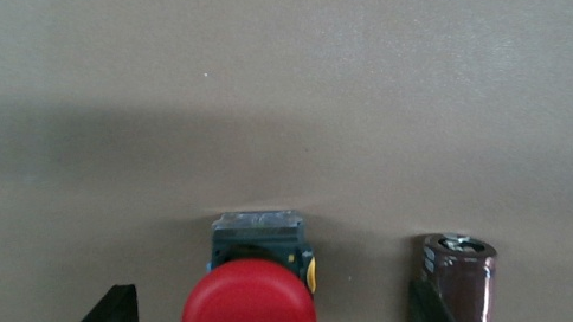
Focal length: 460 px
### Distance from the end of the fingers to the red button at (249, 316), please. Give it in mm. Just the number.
37

